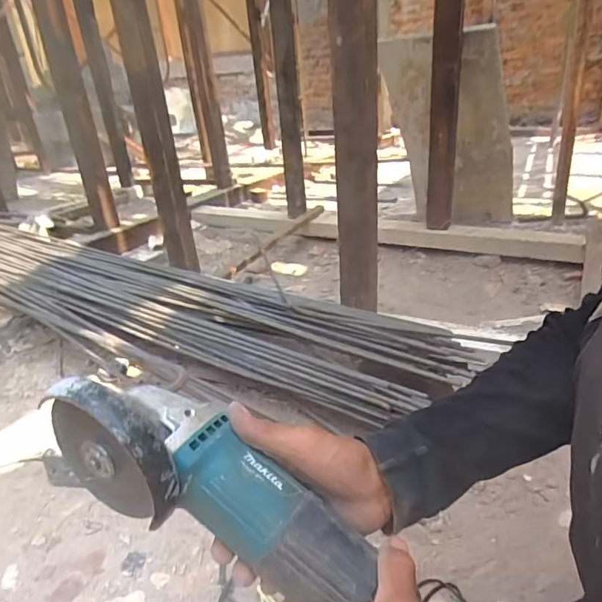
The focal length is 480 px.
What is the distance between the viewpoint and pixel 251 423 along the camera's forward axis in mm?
331

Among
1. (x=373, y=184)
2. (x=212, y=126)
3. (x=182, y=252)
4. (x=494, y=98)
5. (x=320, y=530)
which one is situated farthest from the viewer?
(x=212, y=126)

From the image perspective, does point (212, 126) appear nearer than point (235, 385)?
No

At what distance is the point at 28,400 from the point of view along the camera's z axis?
1.031 metres

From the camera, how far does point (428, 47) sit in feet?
4.654

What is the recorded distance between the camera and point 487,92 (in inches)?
55.60

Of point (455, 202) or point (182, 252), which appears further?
point (455, 202)

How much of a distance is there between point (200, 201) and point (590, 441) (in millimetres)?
1896

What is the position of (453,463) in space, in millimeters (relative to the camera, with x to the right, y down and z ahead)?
(111, 118, 339)

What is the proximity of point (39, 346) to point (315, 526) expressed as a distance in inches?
44.38

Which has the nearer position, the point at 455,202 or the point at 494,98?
the point at 494,98

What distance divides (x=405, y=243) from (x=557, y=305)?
1.713 feet

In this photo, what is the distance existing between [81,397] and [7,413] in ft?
2.858

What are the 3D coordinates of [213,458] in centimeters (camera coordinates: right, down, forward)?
(-5.8, 10.5, 31.6)

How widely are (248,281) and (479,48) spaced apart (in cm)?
91.9

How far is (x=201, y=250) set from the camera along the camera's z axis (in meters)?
1.758

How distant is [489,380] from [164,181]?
101.4cm

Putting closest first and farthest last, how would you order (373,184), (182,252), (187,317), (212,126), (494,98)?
(373,184), (187,317), (182,252), (494,98), (212,126)

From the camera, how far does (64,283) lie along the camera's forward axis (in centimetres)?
123.3

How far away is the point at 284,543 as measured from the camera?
29.6 centimetres

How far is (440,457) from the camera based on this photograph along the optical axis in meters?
0.335

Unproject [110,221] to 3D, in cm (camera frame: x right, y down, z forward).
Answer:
(-65.4, -27.1, 169.4)

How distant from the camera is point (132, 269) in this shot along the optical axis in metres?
1.265
